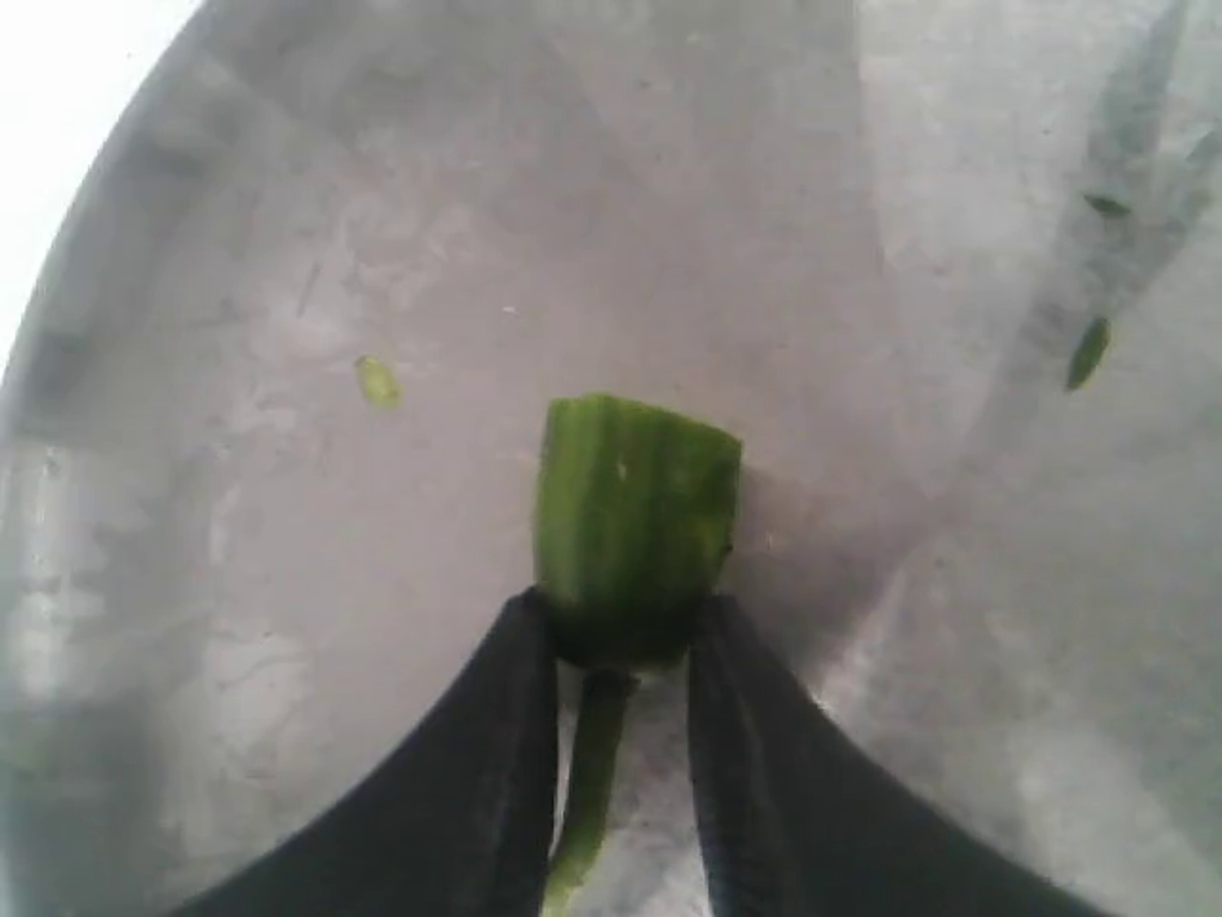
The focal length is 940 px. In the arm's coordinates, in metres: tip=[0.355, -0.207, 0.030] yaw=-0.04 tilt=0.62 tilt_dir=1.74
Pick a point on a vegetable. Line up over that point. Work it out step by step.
Vegetable: pixel (636, 518)
Spot straight below the gripper: (630, 665)
Gap right in the image ≈ 0.003 m
Gap up in the image ≈ 0.017 m
Image right, in the arm's axes = (cos(yaw), sin(yaw)) = (cos(-0.04), sin(-0.04)) = (0.999, -0.040)
Image up, in the arm's axes = (-sin(yaw), cos(yaw)) = (0.040, 0.999)
Move = gap right · image right + gap up · image up = 0.003 · (0.999, -0.040) + 0.017 · (0.040, 0.999) = (0.004, 0.017) m
New position = tip + move = (0.355, -0.207) + (0.004, 0.017) = (0.359, -0.190) m
Length of the move = √(0.004² + 0.017²) = 0.017 m
Lined up already (within 0.02 m)? 0.017 < 0.02, so yes
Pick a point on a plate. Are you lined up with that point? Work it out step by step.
Plate: pixel (287, 287)
Spot straight below the gripper: (630, 665)
Gap right in the image ≈ -0.053 m
Gap up in the image ≈ 0.057 m
Image right, in the arm's axes = (cos(yaw), sin(yaw)) = (cos(-0.04), sin(-0.04)) = (0.999, -0.040)
Image up, in the arm's axes = (-sin(yaw), cos(yaw)) = (0.040, 0.999)
Move = gap right · image right + gap up · image up = -0.053 · (0.999, -0.040) + 0.057 · (0.040, 0.999) = (-0.051, 0.059) m
New position = tip + move = (0.355, -0.207) + (-0.051, 0.059) = (0.304, -0.148) m
Length of the move = √((-0.051)² + 0.059²) = 0.078 m
Lined up (within 0.02 m)? 0.078 ≥ 0.02, so no
